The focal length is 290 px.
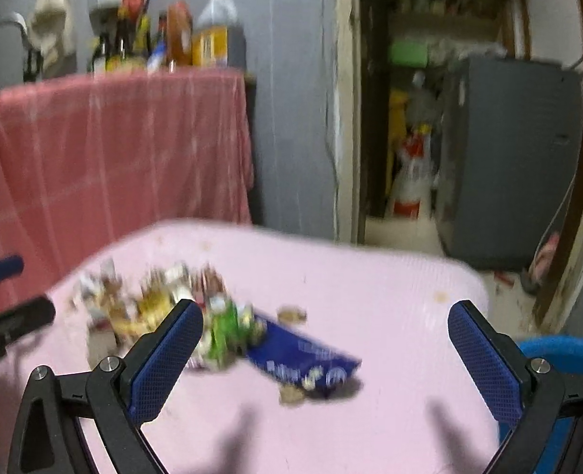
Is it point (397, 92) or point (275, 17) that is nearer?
point (275, 17)

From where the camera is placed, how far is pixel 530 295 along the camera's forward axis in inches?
32.90

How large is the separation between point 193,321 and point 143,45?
2.901ft

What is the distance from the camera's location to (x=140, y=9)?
65.7 centimetres

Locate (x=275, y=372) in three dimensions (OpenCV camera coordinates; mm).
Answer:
(-12, 89, 178)

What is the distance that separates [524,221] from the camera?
85.2 cm

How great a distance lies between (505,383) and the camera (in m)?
0.058

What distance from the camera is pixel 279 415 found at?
154 millimetres

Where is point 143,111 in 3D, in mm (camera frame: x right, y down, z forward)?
(-237, -189, 388)

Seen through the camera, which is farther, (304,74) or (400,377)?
(304,74)

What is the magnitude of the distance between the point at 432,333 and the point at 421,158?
143.0 centimetres

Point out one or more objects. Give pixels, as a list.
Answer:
- blue basin (582, 355)

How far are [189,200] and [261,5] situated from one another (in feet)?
1.708

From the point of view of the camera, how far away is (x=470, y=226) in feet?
3.131

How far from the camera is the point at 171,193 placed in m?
0.491

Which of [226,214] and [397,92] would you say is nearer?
[226,214]

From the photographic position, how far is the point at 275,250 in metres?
0.348

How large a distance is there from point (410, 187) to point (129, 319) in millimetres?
1529
